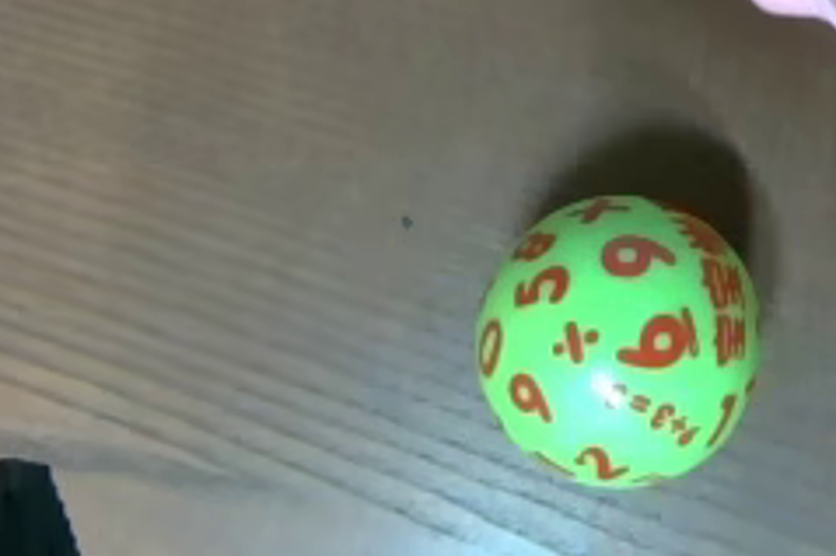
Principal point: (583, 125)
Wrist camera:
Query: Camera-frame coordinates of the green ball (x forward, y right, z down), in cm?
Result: (23.5, 0.7, 4.6)
